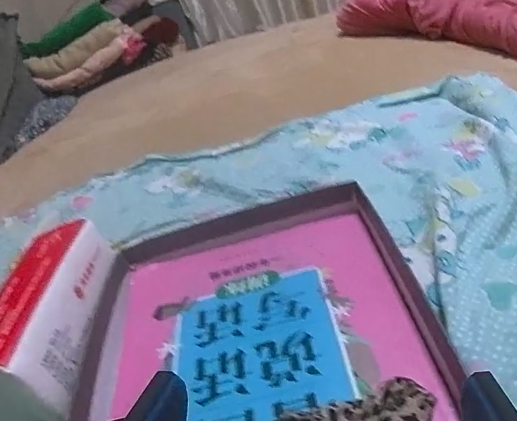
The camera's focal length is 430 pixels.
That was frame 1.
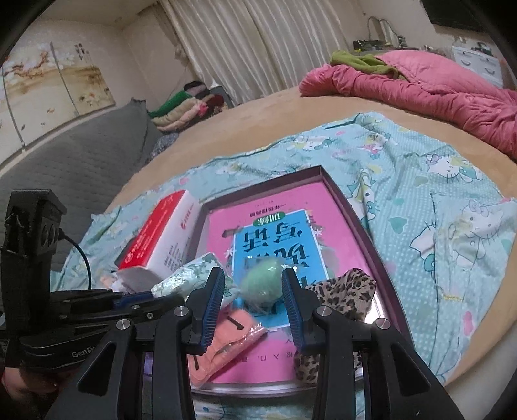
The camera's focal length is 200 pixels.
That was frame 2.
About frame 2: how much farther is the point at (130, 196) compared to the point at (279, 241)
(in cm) The point at (130, 196) sits 49.8 cm further back.
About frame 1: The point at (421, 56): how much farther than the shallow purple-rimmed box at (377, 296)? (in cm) by 49.2 cm
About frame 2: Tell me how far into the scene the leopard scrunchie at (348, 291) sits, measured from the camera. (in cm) Estimated at 15.0 cm.
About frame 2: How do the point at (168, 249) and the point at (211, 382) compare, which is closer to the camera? The point at (211, 382), I think.
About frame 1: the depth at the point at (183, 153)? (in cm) Depth: 65.0 cm.
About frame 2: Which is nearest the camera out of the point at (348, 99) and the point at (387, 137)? The point at (387, 137) is closer to the camera.
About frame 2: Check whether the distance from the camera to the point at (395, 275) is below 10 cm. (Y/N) N
